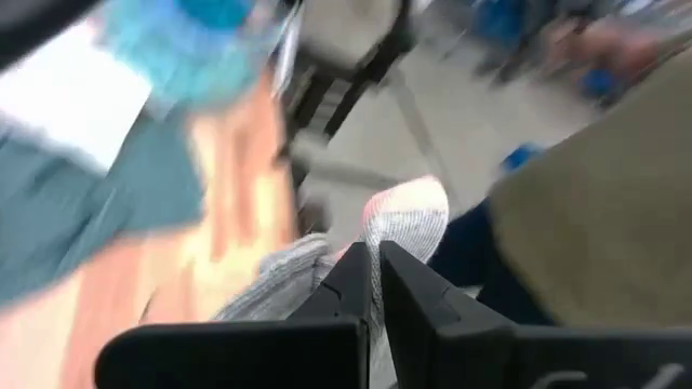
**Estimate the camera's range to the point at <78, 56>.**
Approx. 39.8 cm

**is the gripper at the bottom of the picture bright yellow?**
no, the gripper is black.

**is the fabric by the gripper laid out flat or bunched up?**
it's bunched up, with a bit of it sticking up by the gripper.

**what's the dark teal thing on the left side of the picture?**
it looks like a piece of teal cloth lying on the table.

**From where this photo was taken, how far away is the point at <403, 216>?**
Approx. 11.7 cm

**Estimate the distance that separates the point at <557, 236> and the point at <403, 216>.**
Approx. 56.4 cm

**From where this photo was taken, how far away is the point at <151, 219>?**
Approx. 40.2 cm

